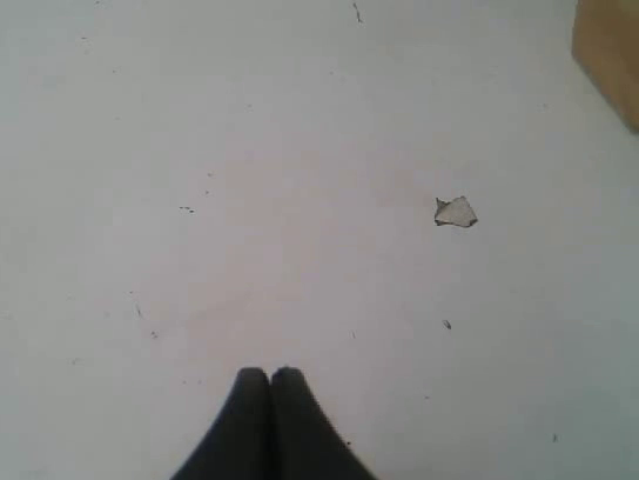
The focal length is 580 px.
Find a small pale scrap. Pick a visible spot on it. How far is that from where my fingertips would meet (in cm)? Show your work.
Where the fingertips would meet: pixel (269, 410), depth ≈ 12.0 cm
Small pale scrap: pixel (455, 212), depth ≈ 29.5 cm
Ahead = object depth − fingertip depth = 29.5 − 12.0 = 17.5 cm
Right of the fingertips ≈ 9.7 cm
Down from the fingertips ≈ -5.4 cm
Distance = √(ahead² + right² + down²) = √(17.5² + 9.7² + (-5.4)²) = 20.7 cm
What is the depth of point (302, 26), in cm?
42.8
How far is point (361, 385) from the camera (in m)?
0.236
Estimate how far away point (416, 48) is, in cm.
39.7
